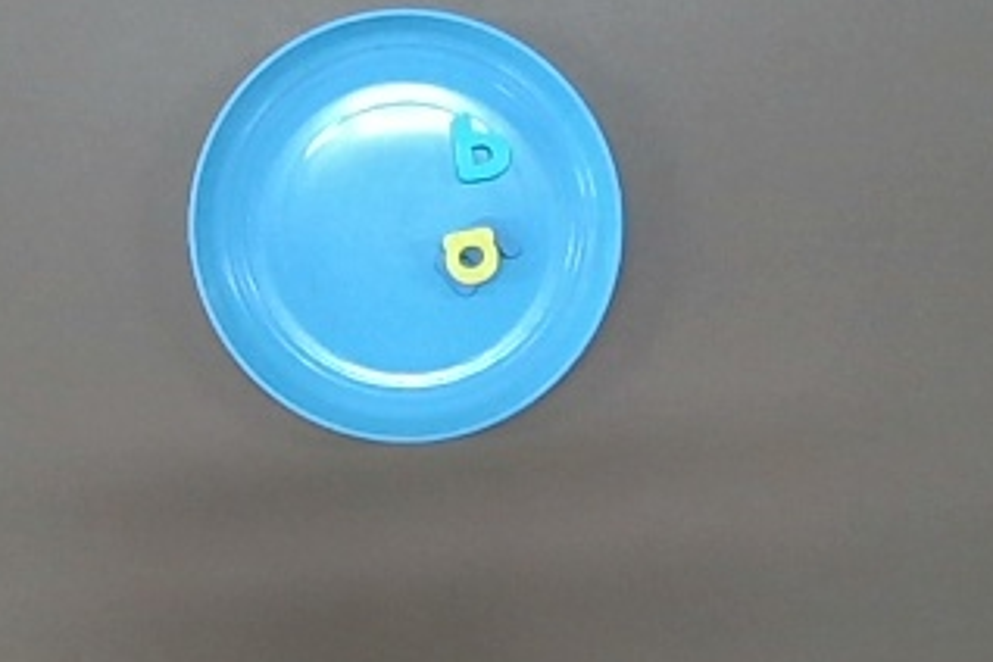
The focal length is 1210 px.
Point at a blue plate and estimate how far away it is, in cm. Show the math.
Position in the image: (326, 229)
Endpoints: (188, 226), (622, 226)
Size in the image = 622 - 188 = 434 px
Real size: about 19.8 cm
Depth = focal length * real size / size in the image = 1210 * 19.8 / 434 = 55.2 cm
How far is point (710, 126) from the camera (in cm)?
56.6
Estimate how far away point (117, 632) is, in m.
0.605
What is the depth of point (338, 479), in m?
0.592
